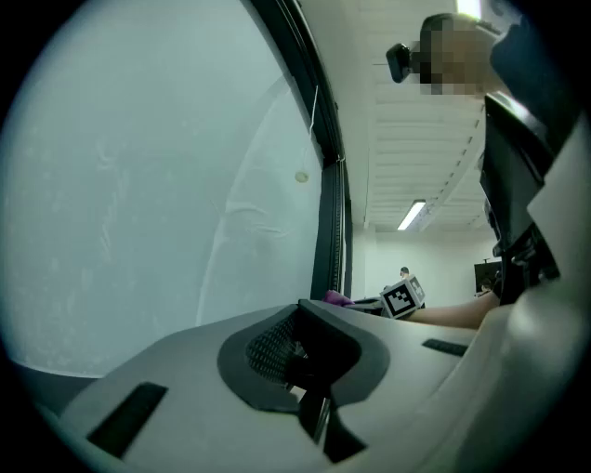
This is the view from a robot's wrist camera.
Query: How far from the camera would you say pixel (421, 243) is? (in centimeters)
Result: about 298.0 centimeters
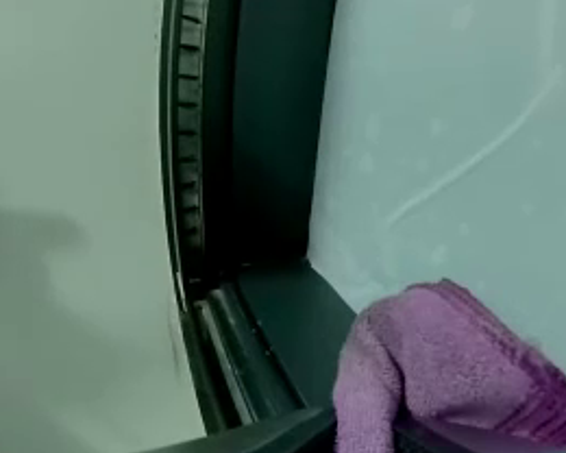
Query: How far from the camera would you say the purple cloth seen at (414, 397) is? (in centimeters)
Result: about 9.1 centimeters
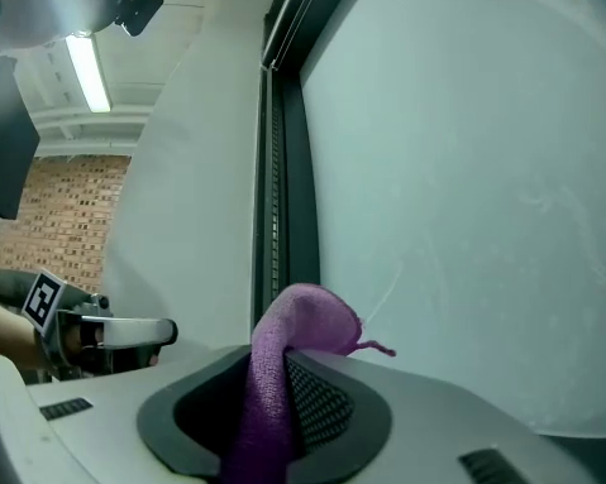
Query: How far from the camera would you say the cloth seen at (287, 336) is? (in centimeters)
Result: about 9.9 centimeters
